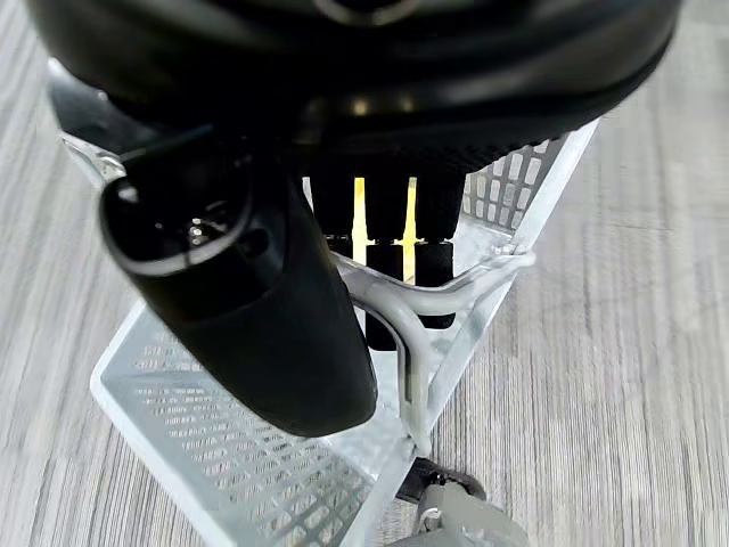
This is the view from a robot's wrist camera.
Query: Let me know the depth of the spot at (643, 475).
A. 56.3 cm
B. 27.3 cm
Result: A
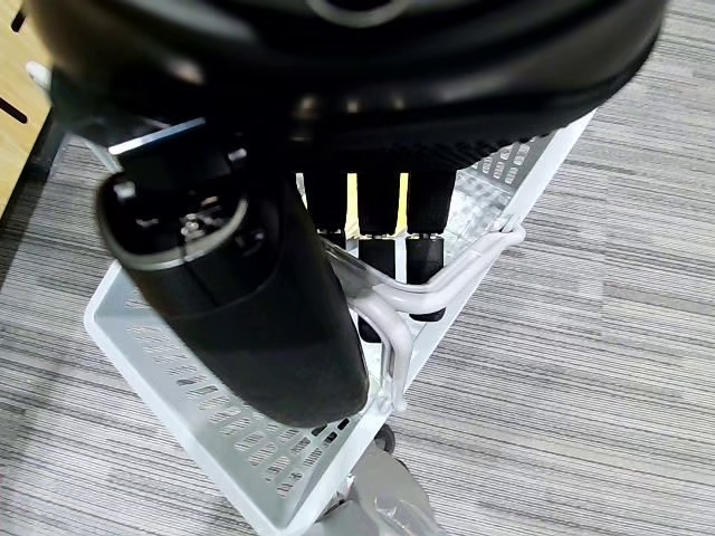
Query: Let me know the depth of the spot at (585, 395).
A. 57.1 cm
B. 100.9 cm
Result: A
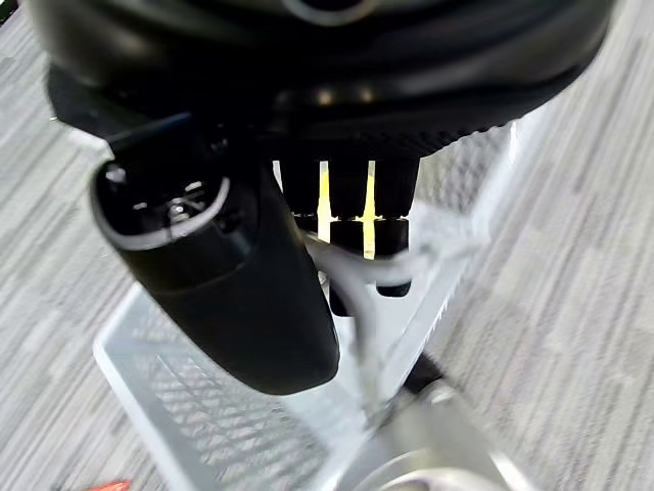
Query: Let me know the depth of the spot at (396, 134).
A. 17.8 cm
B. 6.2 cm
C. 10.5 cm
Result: B
